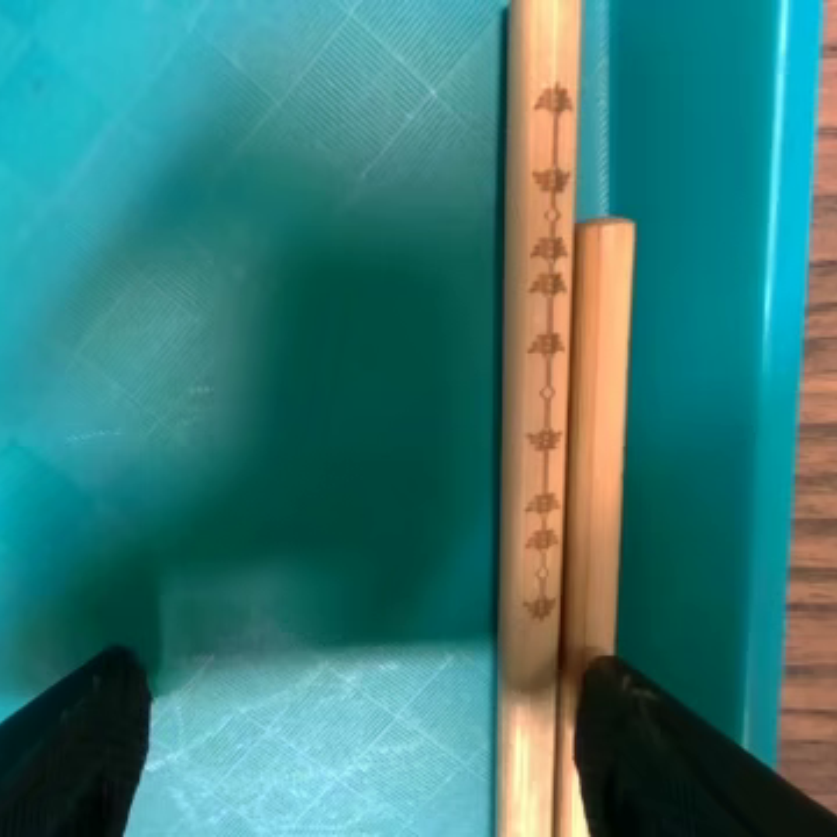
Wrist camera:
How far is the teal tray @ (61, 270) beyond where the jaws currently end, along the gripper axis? About 1.9 centimetres
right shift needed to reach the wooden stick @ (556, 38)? Yes
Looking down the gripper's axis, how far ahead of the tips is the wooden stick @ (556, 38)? About 2.3 centimetres
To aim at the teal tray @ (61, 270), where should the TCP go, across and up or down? 3.6 centimetres to the left / 4.8 centimetres up
